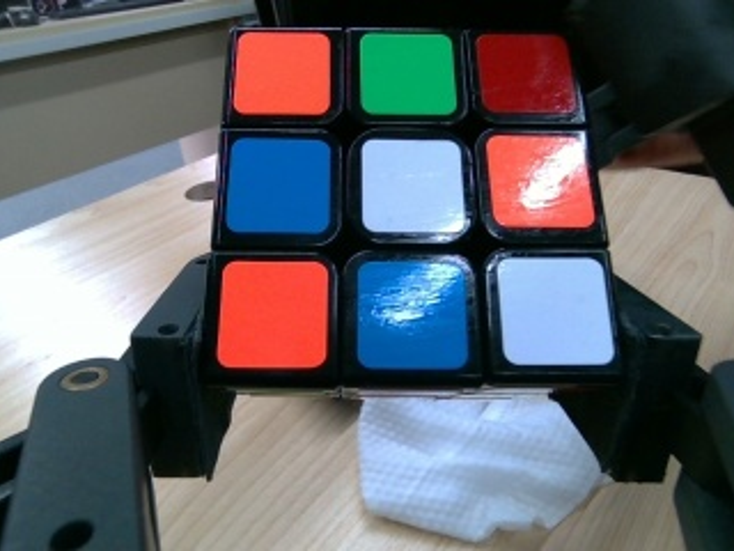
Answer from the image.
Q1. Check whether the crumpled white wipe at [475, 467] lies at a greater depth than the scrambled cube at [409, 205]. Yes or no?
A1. Yes

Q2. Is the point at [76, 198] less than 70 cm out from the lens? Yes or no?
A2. No

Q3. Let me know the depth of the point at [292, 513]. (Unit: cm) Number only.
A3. 20

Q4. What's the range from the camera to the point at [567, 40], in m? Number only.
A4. 0.09

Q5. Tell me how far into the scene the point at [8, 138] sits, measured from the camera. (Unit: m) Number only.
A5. 1.30

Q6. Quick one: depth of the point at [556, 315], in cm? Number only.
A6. 8

